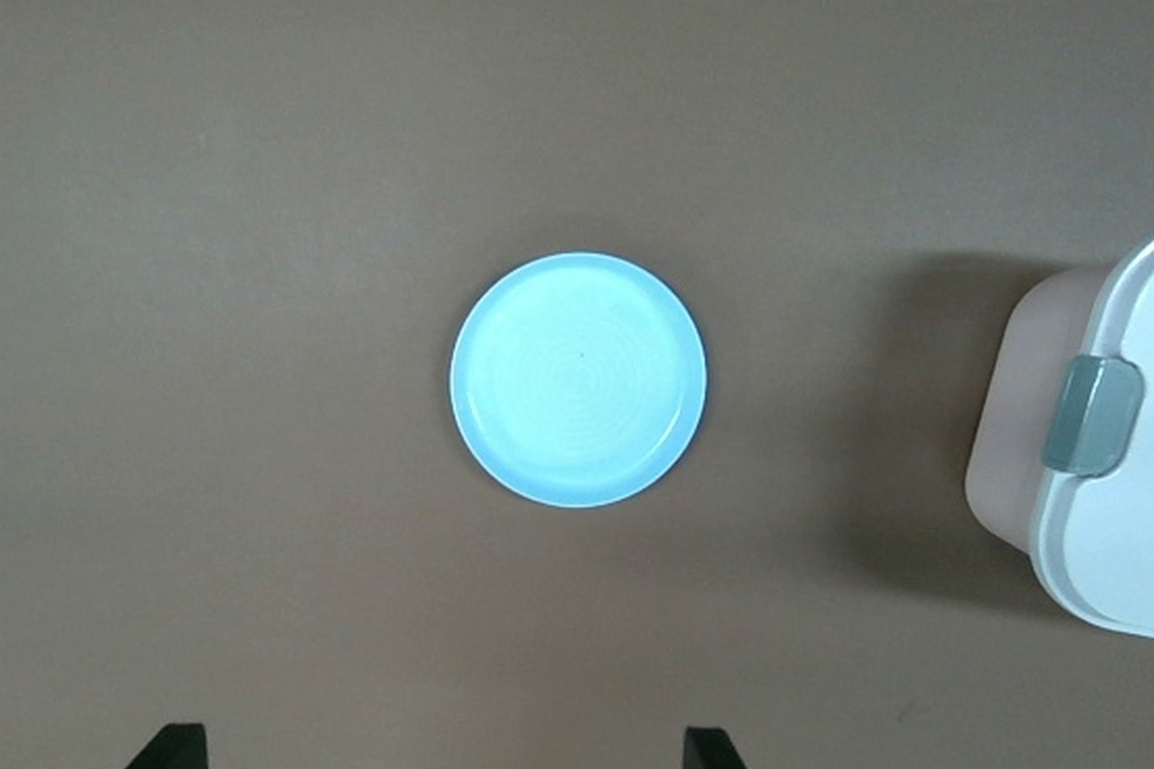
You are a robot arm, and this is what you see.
1. Can you tell whether the light blue plate @ x=579, y=360 is broader than 10 cm?
yep
2. what depth is the light blue plate @ x=579, y=360 at
Tell me briefly.
The estimated depth of the light blue plate @ x=579, y=360 from the camera is 59.6 cm.
